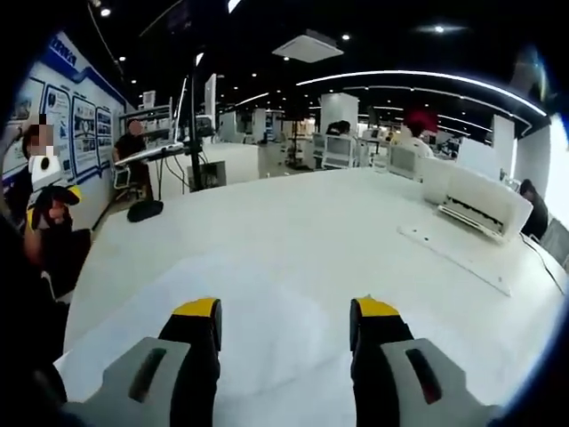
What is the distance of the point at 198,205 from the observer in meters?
0.415

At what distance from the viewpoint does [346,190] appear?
0.531m

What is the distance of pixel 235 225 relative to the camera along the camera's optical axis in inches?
12.95

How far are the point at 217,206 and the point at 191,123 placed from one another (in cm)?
50.6

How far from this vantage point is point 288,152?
4.721 metres

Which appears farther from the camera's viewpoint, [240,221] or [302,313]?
[240,221]

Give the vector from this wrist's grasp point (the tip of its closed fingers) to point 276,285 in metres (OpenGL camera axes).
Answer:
(-0.022, -0.024, -0.078)

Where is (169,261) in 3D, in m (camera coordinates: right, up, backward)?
(-0.167, -0.065, -0.229)

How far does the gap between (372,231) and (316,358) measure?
25.3 centimetres

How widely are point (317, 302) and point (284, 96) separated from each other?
586.4cm

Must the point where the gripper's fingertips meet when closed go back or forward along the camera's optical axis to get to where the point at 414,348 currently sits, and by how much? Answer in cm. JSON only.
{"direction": "back", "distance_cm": 8.2}

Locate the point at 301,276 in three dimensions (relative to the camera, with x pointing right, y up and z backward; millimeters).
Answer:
(20, -73, -219)

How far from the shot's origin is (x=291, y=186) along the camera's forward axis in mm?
547

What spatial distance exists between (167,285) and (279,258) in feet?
0.507

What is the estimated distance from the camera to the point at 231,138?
10.895 feet

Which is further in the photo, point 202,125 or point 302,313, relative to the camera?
point 202,125

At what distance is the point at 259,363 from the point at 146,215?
38.9 centimetres

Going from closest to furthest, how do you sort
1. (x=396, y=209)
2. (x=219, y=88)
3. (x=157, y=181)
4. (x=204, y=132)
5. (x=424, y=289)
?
(x=424, y=289) < (x=396, y=209) < (x=157, y=181) < (x=204, y=132) < (x=219, y=88)

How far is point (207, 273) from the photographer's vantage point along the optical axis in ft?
0.705

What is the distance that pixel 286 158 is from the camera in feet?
15.752

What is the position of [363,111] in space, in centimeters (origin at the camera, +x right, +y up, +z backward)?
(263.6, 352.9, -521.7)

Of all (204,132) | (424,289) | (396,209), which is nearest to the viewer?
(424,289)

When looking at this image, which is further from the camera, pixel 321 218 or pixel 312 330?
pixel 321 218

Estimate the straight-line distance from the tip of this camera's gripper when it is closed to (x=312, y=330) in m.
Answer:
0.058

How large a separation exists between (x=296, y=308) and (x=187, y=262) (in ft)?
0.525

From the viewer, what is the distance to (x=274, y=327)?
0.153m

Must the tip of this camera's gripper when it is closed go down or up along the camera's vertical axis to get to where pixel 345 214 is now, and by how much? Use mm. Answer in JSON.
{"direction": "up", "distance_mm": 58}
